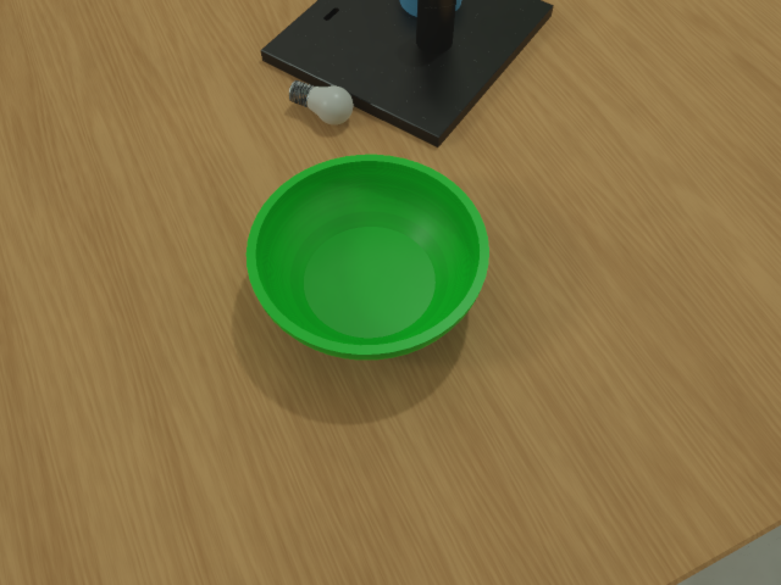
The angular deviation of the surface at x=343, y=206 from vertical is 43 deg.
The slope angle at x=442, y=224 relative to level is 52 deg.
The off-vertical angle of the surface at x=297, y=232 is 41 deg.
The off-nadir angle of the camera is 31 deg.
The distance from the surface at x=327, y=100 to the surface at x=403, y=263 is 118 mm.
